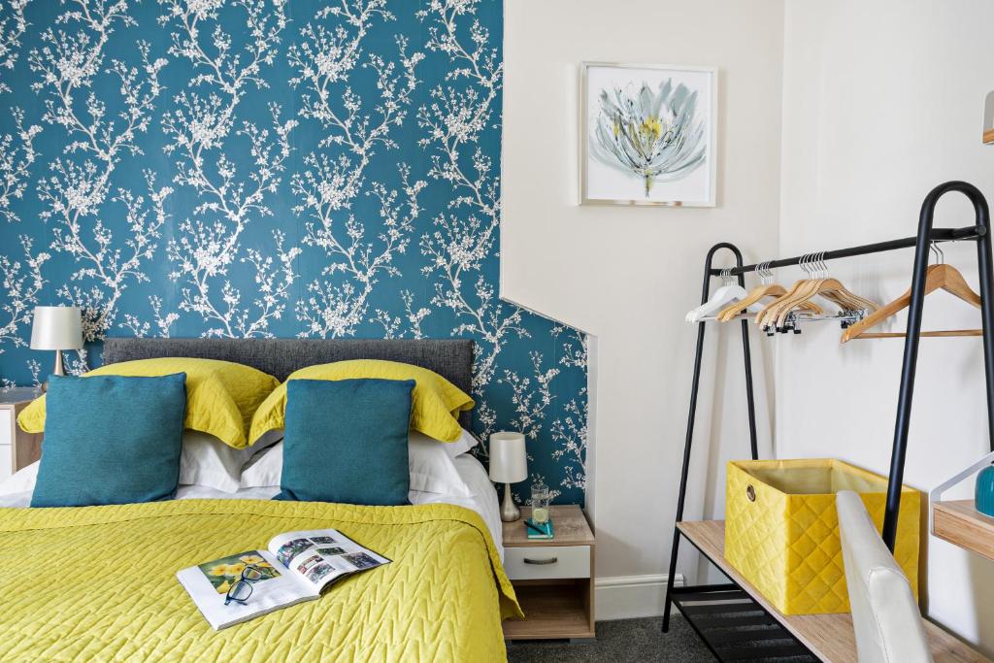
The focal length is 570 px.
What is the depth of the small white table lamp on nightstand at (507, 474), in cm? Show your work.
Endpoints: (508, 431), (508, 522)
Actual span ≈ 36.4 cm
Span in the image = 522 - 431 = 91 px
Depth = focal length × actual span / span in the image = 570 × 36.4 / 91 = 228.0 cm
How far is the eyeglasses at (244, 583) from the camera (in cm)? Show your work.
Endpoints: (250, 567), (227, 605)
Actual span ≈ 10.3 cm
Span in the image = √((250 - 227)² + (605 - 567)²) = 44 px
Depth = focal length × actual span / span in the image = 570 × 10.3 / 44 = 133.4 cm
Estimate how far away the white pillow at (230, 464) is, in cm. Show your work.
Endpoints: (183, 439), (281, 438)
Actual span ≈ 35.1 cm
Span in the image = √((281 - 183)² + (439 - 438)²) = 98 px
Depth = focal length × actual span / span in the image = 570 × 35.1 / 98 = 204.2 cm
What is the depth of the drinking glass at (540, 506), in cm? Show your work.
Endpoints: (540, 482), (540, 525)
Actual span ≈ 17.5 cm
Span in the image = 525 - 482 = 43 px
Depth = focal length × actual span / span in the image = 570 × 17.5 / 43 = 232.0 cm
